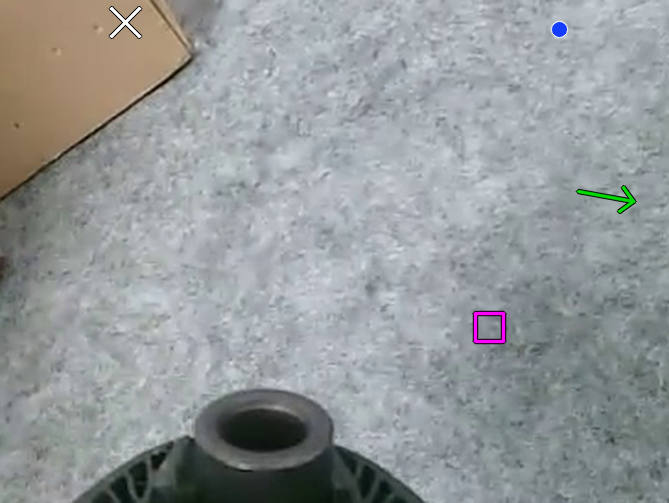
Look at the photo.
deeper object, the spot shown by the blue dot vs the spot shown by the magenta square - the spot shown by the blue dot
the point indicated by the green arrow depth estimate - 24.3 centimetres
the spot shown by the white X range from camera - 29.8 centimetres
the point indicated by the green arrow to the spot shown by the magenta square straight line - 5.4 centimetres
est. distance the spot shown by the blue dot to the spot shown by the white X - 14.7 centimetres
